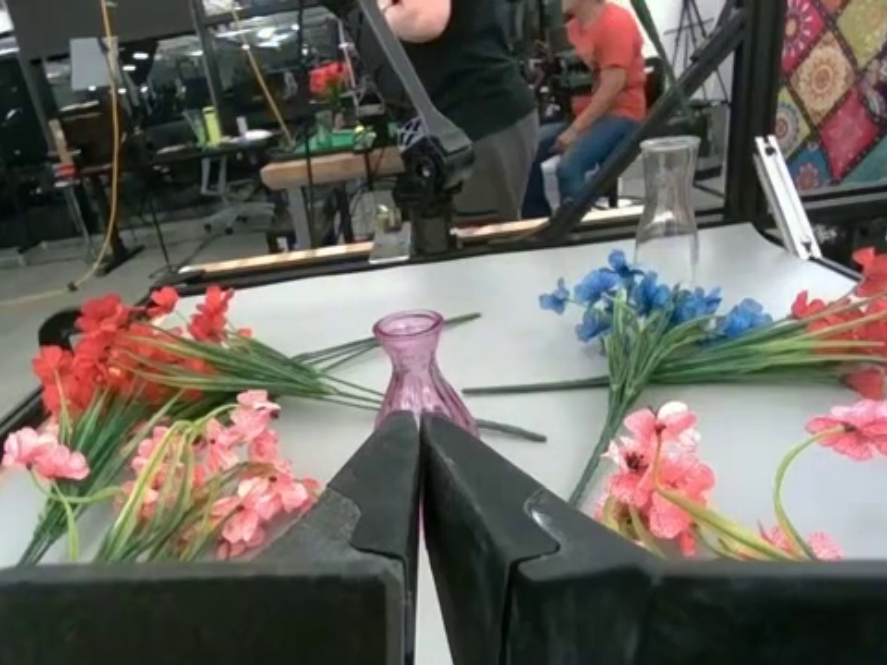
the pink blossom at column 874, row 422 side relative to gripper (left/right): right
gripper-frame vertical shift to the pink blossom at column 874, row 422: 6.9 cm down
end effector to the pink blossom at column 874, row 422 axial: 13.7 cm
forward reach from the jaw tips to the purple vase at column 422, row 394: 19.4 cm
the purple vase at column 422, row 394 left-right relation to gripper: right
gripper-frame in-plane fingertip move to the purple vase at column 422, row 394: 2.2 cm right; 8.2 cm down
